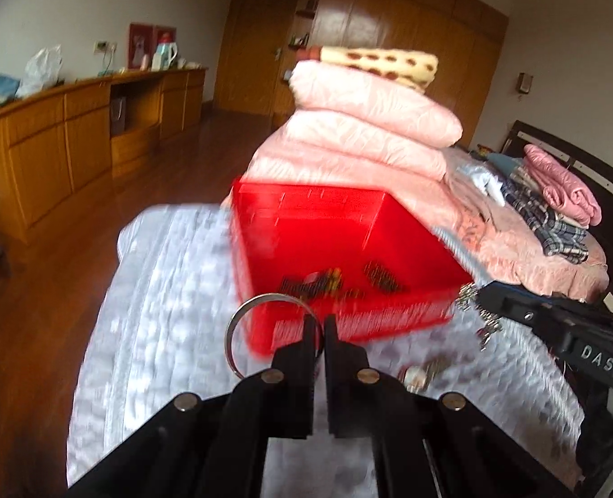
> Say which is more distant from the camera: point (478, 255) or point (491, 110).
point (491, 110)
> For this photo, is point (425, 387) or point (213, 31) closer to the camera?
point (425, 387)
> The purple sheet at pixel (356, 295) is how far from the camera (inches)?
not visible
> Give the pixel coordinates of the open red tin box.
(362, 321)
